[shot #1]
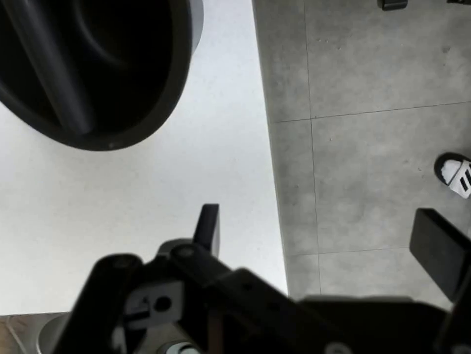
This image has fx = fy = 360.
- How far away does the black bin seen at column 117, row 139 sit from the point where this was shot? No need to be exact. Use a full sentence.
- The camera is separated from the black bin seen at column 117, row 139 by 10 in.
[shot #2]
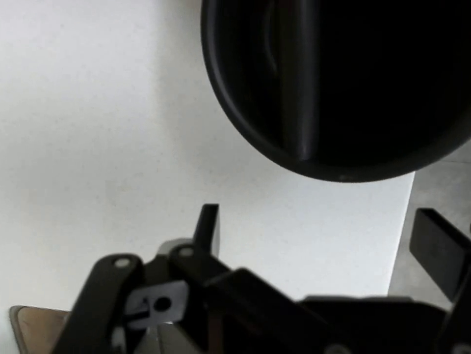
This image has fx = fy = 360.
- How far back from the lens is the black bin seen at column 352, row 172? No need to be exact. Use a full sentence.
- Along the camera's viewing axis, the black bin seen at column 352, row 172 is 9 in out.
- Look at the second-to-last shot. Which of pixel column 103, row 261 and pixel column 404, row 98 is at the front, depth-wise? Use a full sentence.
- Comparing how far pixel column 103, row 261 and pixel column 404, row 98 are from the camera, the nearer is pixel column 103, row 261.
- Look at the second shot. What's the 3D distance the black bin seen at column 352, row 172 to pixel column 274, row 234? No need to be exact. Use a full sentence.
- The segment joining the black bin seen at column 352, row 172 and pixel column 274, row 234 has a length of 8 in.
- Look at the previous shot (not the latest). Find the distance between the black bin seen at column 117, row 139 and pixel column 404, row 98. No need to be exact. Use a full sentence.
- In the real scene, the black bin seen at column 117, row 139 and pixel column 404, row 98 are separated by 48 in, point to point.
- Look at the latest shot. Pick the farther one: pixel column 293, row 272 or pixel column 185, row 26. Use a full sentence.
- Of pixel column 293, row 272 and pixel column 185, row 26, the camera is farther from pixel column 293, row 272.
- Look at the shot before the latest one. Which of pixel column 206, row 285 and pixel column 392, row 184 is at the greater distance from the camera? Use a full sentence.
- Comparing how far pixel column 206, row 285 and pixel column 392, row 184 are from the camera, the farther is pixel column 392, row 184.
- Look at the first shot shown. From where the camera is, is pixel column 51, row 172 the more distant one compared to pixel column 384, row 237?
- no
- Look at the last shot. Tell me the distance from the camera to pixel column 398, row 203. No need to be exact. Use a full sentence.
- By my estimate, pixel column 398, row 203 is 15 in from the camera.
